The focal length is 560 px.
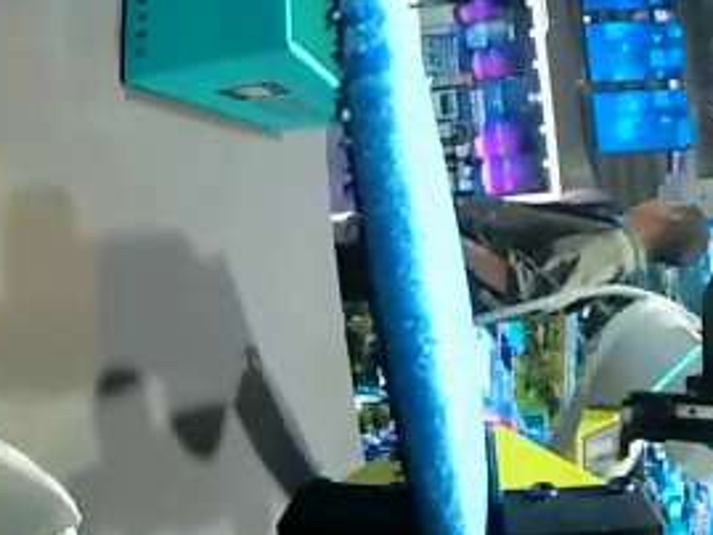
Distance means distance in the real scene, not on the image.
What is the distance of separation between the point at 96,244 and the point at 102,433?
0.410 ft

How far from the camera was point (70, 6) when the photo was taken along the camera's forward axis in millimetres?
318

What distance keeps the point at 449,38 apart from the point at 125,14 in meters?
5.45

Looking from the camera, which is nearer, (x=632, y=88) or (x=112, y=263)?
(x=112, y=263)

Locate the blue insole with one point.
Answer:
(390, 123)

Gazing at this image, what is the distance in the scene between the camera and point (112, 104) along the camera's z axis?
1.249ft

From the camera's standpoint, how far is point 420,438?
5.8 centimetres

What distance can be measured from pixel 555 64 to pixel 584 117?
64.7cm

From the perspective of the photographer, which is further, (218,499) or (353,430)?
(353,430)

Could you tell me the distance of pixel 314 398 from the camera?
80.0 cm

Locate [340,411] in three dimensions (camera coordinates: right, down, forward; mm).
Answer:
(-33, 239, 920)

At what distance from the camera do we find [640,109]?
205.83 inches

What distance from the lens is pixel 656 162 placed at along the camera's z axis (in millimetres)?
5286

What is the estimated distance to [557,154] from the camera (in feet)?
17.82

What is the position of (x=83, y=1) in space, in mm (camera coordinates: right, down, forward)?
(-205, -176, 332)

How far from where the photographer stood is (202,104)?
50.4cm

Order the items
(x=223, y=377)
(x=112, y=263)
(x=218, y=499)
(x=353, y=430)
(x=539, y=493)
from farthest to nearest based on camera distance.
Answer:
(x=353, y=430) → (x=223, y=377) → (x=218, y=499) → (x=112, y=263) → (x=539, y=493)

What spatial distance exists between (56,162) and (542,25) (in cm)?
574.3
